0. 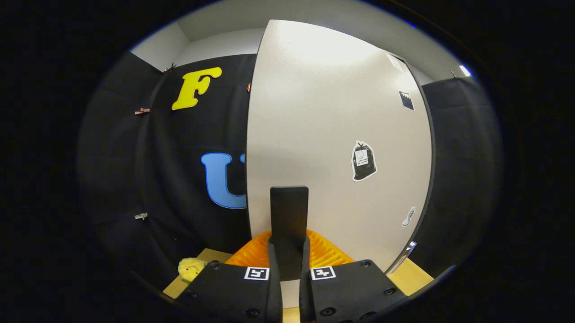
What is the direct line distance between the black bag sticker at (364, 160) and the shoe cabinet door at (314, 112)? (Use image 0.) The black bag sticker at (364, 160) and the shoe cabinet door at (314, 112) are 101 mm apart.
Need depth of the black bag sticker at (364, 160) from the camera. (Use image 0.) The camera sees the black bag sticker at (364, 160) at a depth of 186 mm.
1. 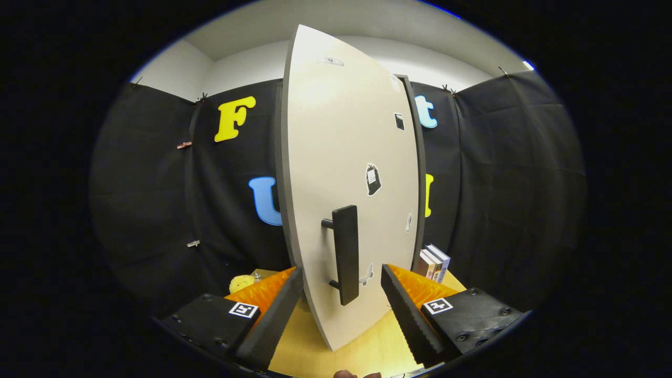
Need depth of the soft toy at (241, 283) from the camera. From where the picture was taken, the soft toy at (241, 283) is about 570 mm away.
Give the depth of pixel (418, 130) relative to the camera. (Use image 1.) Pixel (418, 130) sits 377 mm from the camera.
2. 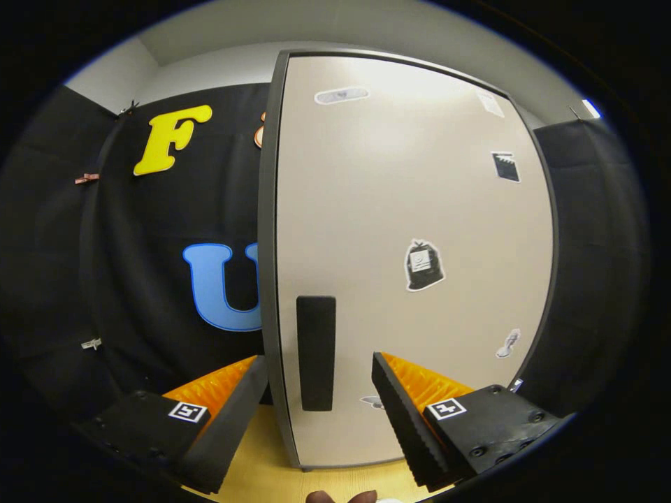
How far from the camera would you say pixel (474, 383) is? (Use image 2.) By my estimate, pixel (474, 383) is 208 mm from the camera.
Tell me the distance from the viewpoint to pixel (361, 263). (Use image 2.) The range from the camera to pixel (361, 263) is 194 mm.
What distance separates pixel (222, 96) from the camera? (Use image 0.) The picture puts pixel (222, 96) at a depth of 562 mm.
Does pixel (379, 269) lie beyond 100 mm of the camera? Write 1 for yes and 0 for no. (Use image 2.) 1
